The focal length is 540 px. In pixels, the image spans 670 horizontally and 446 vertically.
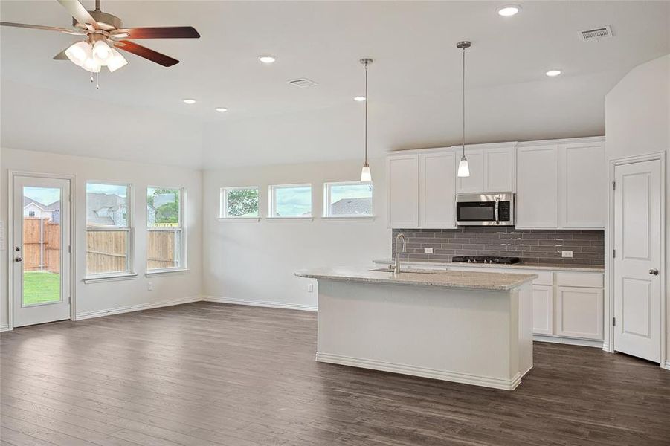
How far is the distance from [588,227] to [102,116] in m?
6.46

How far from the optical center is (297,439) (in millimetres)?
3430

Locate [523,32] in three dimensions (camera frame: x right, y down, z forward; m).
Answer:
(1.55, -1.58, 4.43)

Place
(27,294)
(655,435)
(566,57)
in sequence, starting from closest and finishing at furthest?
1. (655,435)
2. (566,57)
3. (27,294)

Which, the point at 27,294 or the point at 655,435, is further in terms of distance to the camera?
the point at 27,294

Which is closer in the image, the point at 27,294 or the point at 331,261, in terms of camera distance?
the point at 27,294

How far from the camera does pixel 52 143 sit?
23.9 ft

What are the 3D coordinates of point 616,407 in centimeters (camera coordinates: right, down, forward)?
(211, 139, 402)

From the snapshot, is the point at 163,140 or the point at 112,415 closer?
the point at 112,415

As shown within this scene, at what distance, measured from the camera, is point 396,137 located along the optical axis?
7.59 meters

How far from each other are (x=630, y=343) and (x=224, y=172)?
695 cm

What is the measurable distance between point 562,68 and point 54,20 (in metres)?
4.72

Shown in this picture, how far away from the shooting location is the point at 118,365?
5.29 meters

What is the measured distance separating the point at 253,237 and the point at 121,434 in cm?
606

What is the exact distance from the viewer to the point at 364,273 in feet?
16.9

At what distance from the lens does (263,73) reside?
5.71m

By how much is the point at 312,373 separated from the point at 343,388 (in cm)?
53

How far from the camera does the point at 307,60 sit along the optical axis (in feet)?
17.1

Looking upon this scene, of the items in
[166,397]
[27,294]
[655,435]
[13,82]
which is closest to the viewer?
[655,435]

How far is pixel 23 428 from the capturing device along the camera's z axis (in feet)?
11.9

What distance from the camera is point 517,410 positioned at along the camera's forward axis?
13.0 feet

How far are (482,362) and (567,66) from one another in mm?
3087

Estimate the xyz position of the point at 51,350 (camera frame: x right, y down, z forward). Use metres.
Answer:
(-3.10, 1.40, 5.87)
